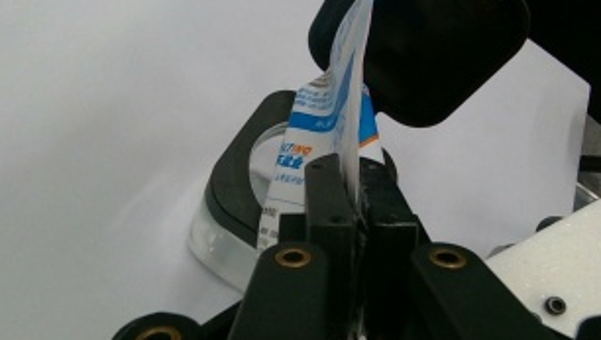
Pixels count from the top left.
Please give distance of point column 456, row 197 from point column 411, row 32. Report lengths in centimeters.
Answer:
Best guess: 18.0 cm.
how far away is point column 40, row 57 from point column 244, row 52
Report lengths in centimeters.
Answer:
I'd say 12.9 cm.
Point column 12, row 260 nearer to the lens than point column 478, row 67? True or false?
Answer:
False.
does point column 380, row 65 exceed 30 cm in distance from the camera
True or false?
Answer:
False.
